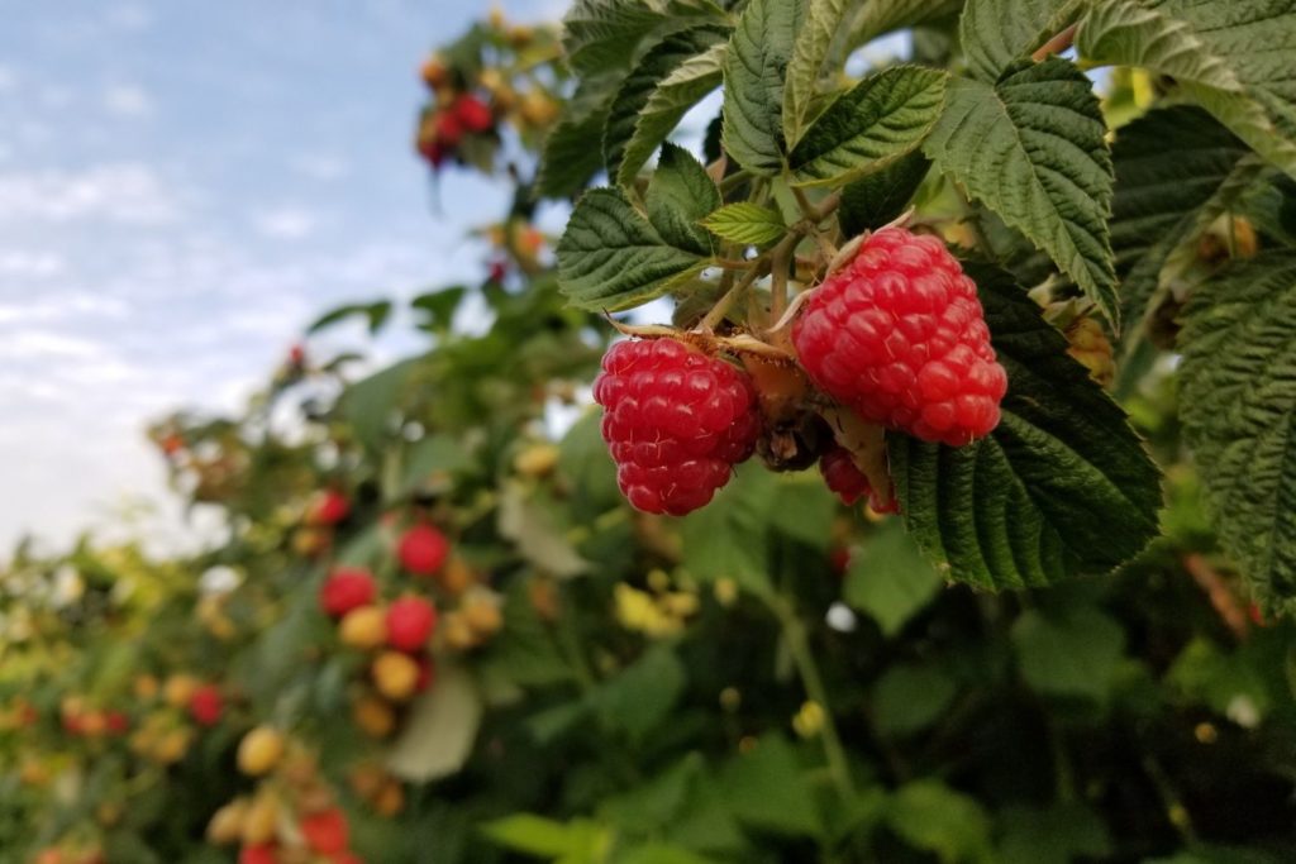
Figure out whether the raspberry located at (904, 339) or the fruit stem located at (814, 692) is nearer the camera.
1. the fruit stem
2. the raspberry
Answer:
2
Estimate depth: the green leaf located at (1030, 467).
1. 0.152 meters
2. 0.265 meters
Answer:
1
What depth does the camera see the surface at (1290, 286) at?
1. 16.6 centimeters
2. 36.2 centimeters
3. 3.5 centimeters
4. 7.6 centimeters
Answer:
1
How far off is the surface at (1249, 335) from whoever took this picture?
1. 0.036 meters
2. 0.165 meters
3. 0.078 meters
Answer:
2
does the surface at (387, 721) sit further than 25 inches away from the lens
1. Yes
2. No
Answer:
2
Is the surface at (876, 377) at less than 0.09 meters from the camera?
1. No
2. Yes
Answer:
1
